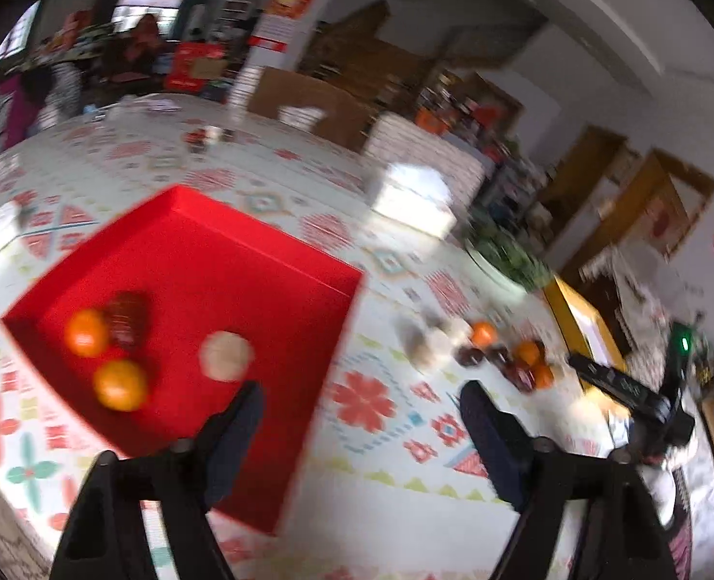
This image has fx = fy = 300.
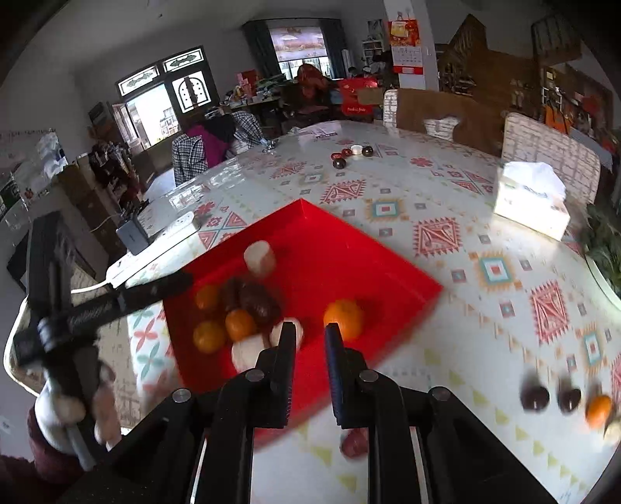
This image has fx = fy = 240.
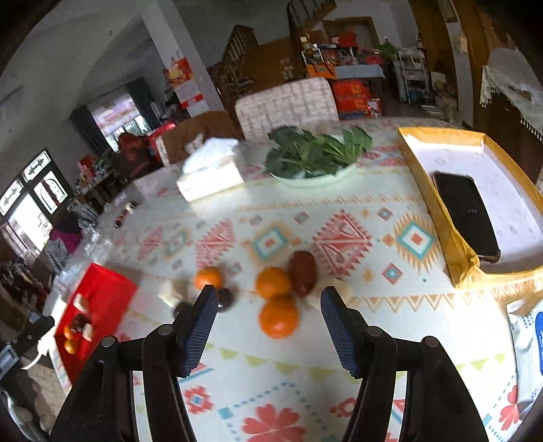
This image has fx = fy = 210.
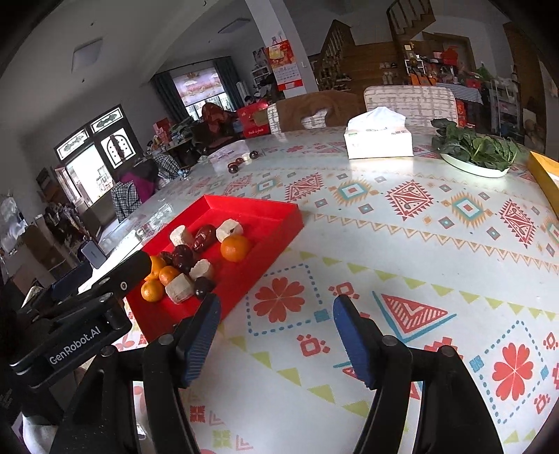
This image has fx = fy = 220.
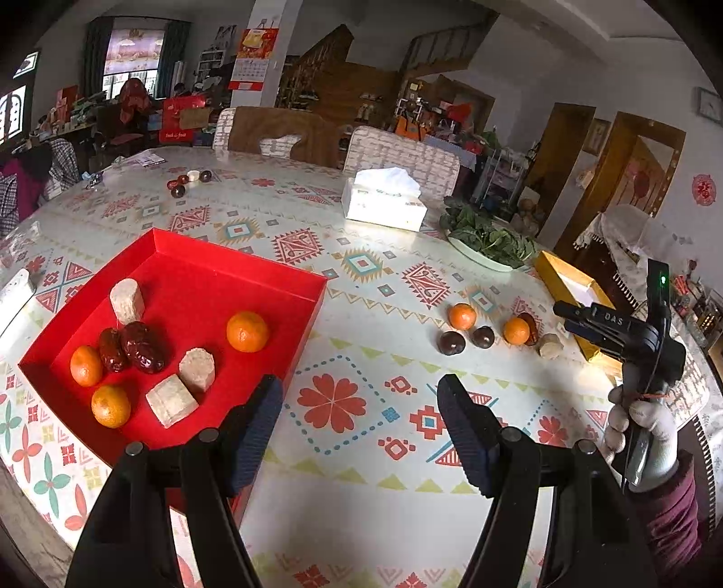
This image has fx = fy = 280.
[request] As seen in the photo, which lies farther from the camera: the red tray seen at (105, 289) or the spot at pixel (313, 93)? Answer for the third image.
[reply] The spot at pixel (313, 93), by depth.
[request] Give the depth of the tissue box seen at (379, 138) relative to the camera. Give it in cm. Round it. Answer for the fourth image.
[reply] The depth is 34 cm.
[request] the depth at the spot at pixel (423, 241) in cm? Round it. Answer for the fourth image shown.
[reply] 20 cm or so.
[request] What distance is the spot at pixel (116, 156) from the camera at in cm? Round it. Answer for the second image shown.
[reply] Approximately 235 cm.
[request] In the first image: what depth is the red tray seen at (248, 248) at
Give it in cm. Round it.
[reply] Somewhere near 29 cm.
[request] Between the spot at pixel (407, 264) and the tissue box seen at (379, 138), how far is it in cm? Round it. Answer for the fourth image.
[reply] Looks like 28 cm.
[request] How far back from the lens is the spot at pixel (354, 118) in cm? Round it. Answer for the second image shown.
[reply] About 234 cm from the camera.
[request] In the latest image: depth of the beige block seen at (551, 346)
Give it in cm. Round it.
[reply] 31 cm.
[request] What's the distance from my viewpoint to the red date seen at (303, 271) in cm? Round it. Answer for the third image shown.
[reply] Around 19 cm.
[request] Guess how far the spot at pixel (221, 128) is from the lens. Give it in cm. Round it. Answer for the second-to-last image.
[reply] The camera is 332 cm from the spot at pixel (221, 128).
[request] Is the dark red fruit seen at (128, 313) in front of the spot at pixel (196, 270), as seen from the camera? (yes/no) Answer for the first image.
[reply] Yes
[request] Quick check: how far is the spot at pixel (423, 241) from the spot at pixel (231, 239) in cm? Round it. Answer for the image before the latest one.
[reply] Around 22 cm.
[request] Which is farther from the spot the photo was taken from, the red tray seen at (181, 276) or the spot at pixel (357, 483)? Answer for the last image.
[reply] The red tray seen at (181, 276) is further away.
